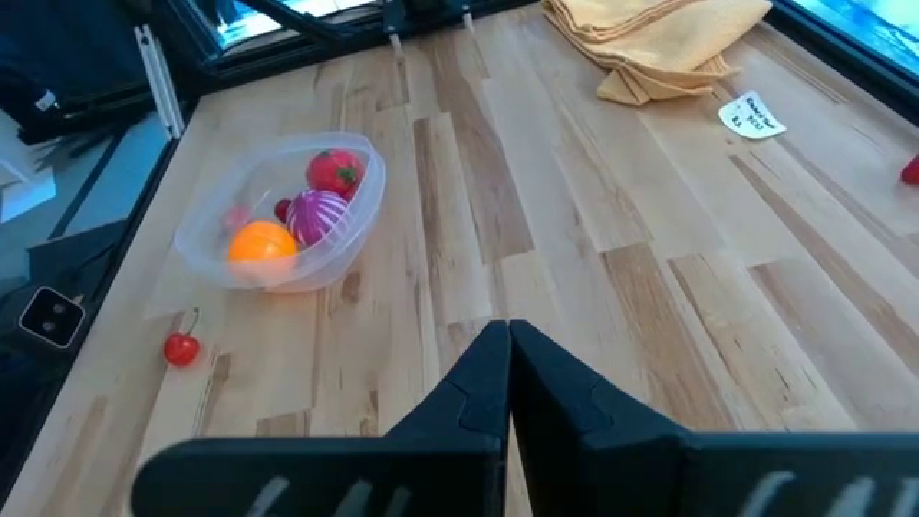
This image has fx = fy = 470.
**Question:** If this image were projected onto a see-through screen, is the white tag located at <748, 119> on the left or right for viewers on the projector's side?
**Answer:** right

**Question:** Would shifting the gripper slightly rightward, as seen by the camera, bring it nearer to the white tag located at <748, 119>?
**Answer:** yes

